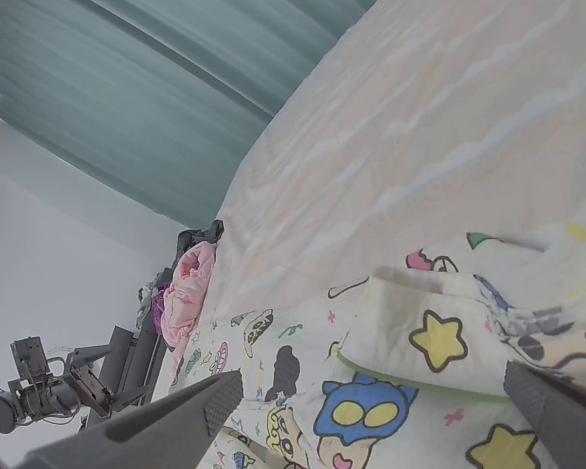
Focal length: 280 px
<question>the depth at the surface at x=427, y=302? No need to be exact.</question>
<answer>Roughly 11 cm.</answer>
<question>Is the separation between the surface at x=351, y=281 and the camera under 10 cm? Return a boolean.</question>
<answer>False</answer>
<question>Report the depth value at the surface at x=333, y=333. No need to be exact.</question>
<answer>Roughly 17 cm.</answer>
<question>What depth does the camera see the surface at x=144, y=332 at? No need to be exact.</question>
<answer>Roughly 216 cm.</answer>
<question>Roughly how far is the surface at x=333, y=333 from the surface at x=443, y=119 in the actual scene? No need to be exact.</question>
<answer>Roughly 17 cm.</answer>
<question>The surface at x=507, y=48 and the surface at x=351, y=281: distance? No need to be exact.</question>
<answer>Roughly 21 cm.</answer>
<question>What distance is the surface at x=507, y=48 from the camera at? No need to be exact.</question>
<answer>Roughly 14 cm.</answer>
